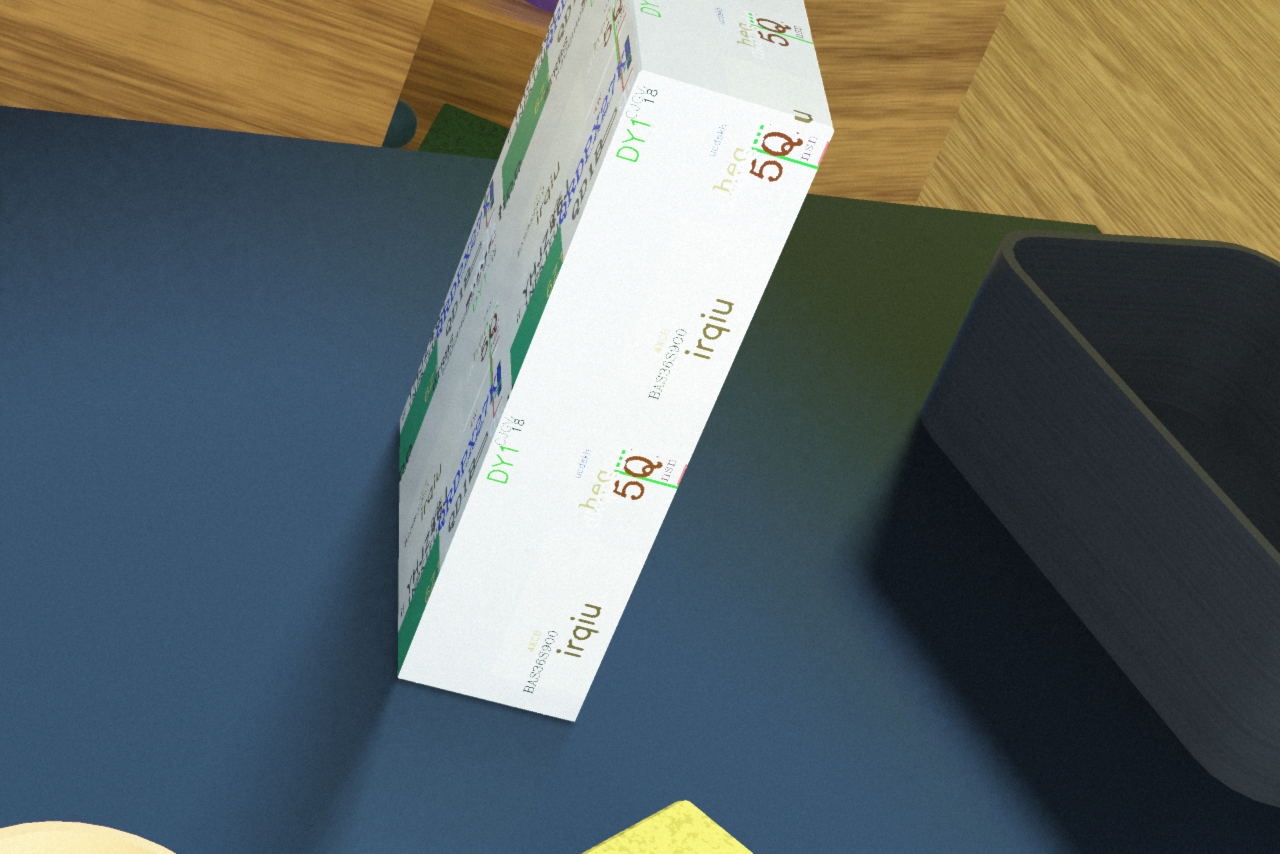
distant one of the spot at (910, 437), the box at pixel (594, 331): the spot at (910, 437)
less depth (the spot at (651, 224) vs the spot at (815, 358)): the spot at (651, 224)
the spot at (851, 406) depth (from camera): 1229 millimeters
distance from the box at pixel (594, 331) to the spot at (651, 224): 39 millimeters
the spot at (405, 392) ↔ the spot at (910, 437) distance: 213 millimeters
the spot at (554, 156) ↔ the spot at (959, 418) distance: 306 millimeters
